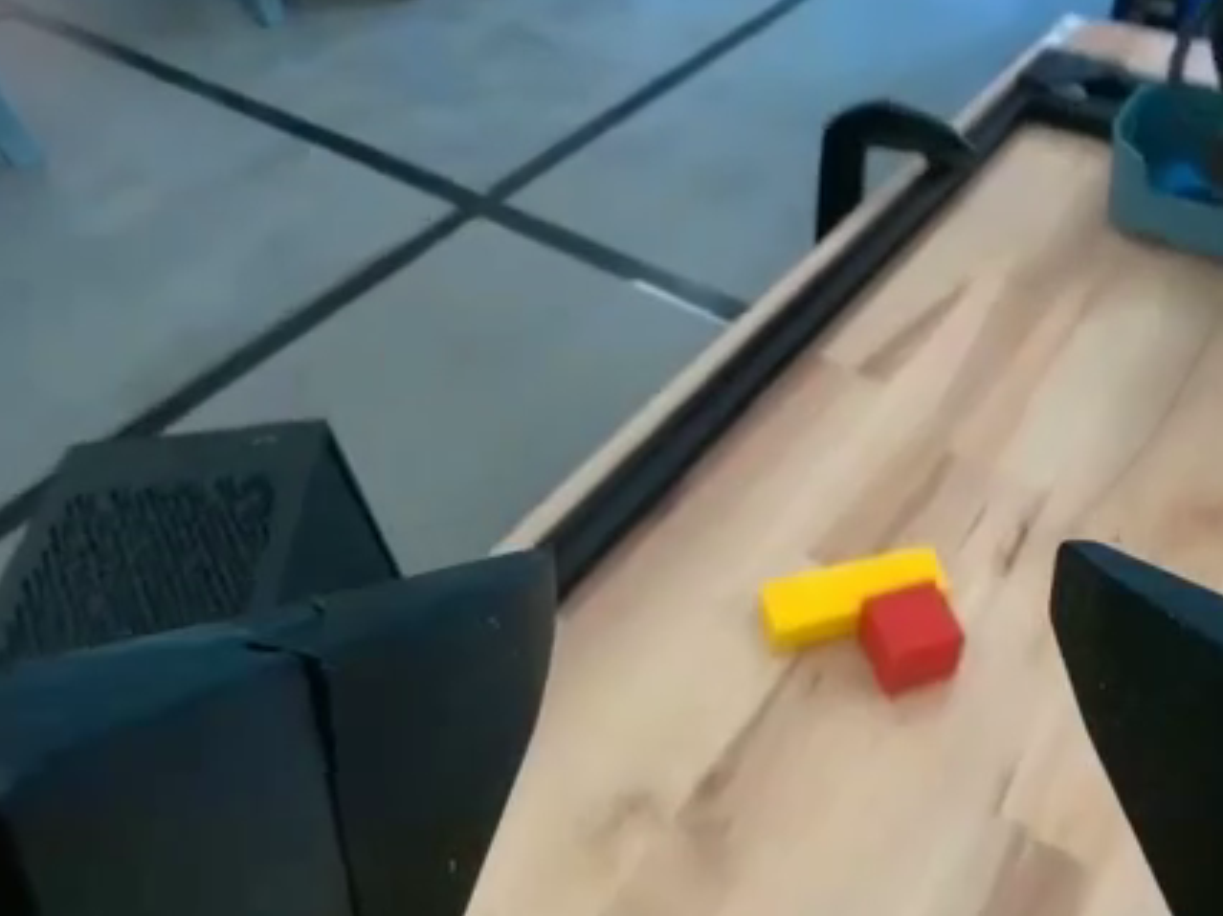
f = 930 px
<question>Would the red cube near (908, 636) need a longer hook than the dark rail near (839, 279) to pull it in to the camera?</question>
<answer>no</answer>
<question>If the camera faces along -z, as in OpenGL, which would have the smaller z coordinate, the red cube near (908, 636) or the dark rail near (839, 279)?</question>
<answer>the dark rail</answer>
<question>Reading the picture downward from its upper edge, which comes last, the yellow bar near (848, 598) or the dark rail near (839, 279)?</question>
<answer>the yellow bar</answer>
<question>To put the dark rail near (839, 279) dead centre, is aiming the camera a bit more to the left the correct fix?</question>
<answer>no</answer>
